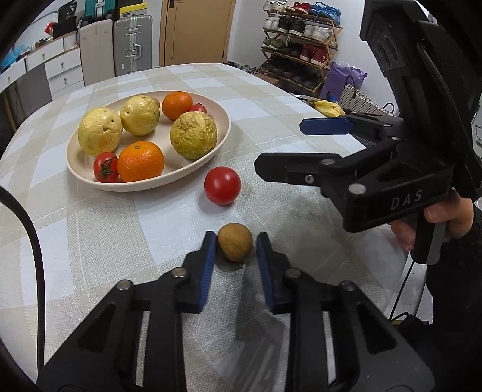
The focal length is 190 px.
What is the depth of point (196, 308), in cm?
6.4
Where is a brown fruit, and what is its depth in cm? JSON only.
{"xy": [235, 246], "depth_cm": 11.9}
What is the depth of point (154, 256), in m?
0.131
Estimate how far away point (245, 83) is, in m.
0.422
